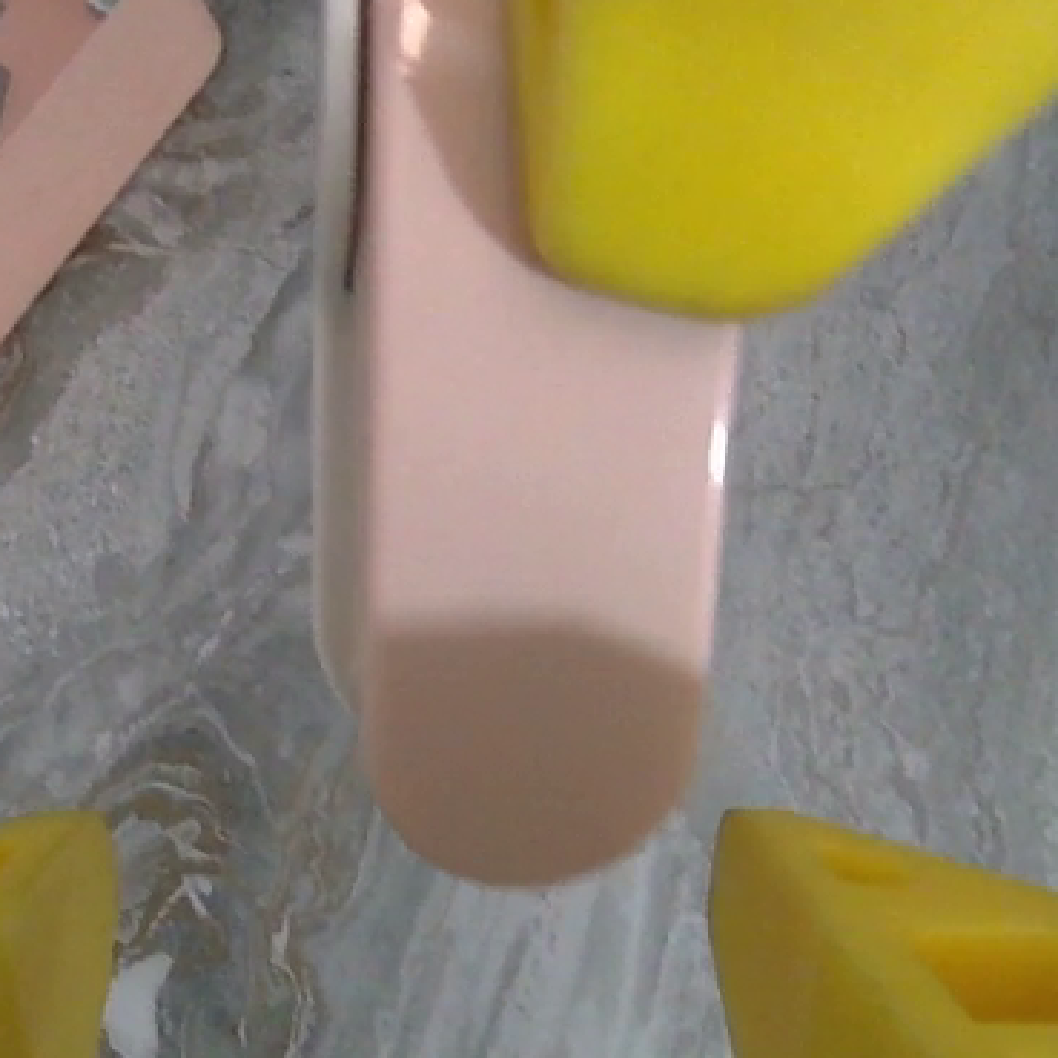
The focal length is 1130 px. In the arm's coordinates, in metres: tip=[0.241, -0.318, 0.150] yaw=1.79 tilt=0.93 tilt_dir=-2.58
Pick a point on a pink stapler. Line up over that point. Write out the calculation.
Pink stapler: at (511, 508)
Going straight down, the gripper lands at: (707, 910)
Offset right in the picture ≈ 0.020 m (as if seen from straight overhead; perspective puts the point's pixel left of the landing spot)
Offset up in the picture ≈ 0.018 m
Picture right, in the arm's axes = (cos(yaw), sin(yaw)) = (cos(1.79), sin(1.79)) = (-0.217, 0.976)
Picture up, in the arm's axes = (-sin(yaw), cos(yaw)) = (-0.976, -0.217)
Move = offset right × picture right + offset up × picture up = 0.020 × (-0.217, 0.976) + 0.018 × (-0.976, -0.217) = (-0.022, 0.016) m
Goal = tip + move = (0.241, -0.318) + (-0.022, 0.016) = (0.219, -0.302) m
Distance to move = √((-0.022)² + 0.016²) = 0.027 m
Lined up to begin with (within 0.02 m)? 0.027 ≥ 0.02, so no
